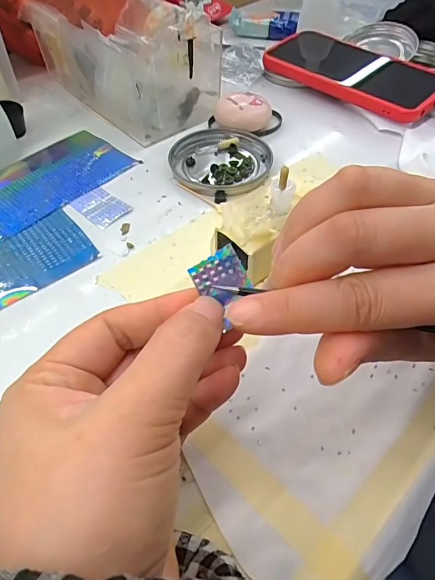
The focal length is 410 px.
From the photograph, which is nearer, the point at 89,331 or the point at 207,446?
the point at 89,331

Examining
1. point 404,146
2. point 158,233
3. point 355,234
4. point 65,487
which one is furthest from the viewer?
point 404,146

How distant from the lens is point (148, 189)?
30.7cm

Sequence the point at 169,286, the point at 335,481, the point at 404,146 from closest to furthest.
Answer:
the point at 335,481
the point at 169,286
the point at 404,146

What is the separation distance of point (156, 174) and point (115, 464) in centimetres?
25.3

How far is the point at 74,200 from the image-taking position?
299 millimetres

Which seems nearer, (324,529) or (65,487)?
(65,487)

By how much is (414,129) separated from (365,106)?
4.7 cm

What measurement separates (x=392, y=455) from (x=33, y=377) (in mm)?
154

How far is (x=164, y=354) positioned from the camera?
0.13m

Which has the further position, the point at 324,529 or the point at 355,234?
the point at 324,529

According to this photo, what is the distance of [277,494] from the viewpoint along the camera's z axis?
175 mm

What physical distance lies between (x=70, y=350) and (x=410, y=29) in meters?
0.47

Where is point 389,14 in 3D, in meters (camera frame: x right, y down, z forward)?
(0.202, -0.323, 0.476)

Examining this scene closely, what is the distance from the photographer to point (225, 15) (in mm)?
517

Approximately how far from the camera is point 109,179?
1.033 ft

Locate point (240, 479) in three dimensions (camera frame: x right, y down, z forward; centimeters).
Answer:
(1.0, 8.2, 17.9)

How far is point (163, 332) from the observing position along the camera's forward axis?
133 millimetres

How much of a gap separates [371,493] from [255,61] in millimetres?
408

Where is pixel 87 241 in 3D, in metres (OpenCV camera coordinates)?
(-0.086, -0.033, 0.272)

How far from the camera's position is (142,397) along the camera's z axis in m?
0.12

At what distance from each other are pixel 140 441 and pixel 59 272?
172 mm

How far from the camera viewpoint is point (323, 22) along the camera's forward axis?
1.450 feet
